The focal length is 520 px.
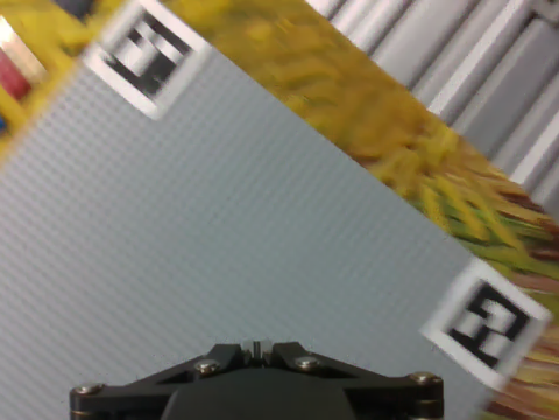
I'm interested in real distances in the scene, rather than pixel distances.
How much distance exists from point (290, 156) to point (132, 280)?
5.83 inches

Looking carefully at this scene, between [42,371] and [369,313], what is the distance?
0.792 ft

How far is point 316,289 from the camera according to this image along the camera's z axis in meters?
0.39

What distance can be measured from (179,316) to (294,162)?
0.463 feet

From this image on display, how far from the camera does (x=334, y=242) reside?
392 mm

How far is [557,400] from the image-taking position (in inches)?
15.62

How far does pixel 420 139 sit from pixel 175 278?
0.21 metres

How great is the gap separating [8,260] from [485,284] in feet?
1.15

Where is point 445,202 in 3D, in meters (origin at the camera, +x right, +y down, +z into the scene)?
(0.124, -0.006, 0.398)

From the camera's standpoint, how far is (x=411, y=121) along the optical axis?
0.40 meters

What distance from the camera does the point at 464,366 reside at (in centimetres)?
39.4

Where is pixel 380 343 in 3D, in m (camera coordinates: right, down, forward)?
(0.074, 0.098, 0.391)

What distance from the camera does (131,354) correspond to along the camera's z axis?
1.254ft

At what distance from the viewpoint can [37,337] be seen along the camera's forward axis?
379 mm

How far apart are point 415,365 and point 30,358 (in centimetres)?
28.0

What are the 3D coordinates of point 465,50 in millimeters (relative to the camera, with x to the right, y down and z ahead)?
(141, -120, 403)

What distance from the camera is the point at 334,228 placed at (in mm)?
393

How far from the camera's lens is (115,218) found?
385mm
